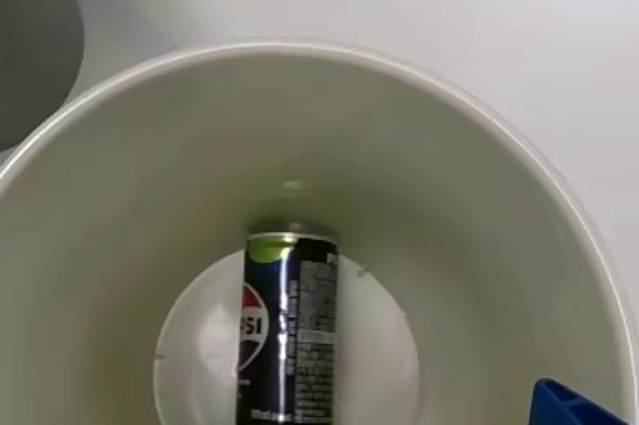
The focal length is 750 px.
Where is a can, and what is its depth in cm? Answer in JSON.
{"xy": [290, 331], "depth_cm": 36.8}
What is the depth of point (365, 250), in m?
0.396
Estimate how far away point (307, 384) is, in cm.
36.4
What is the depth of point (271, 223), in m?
0.393
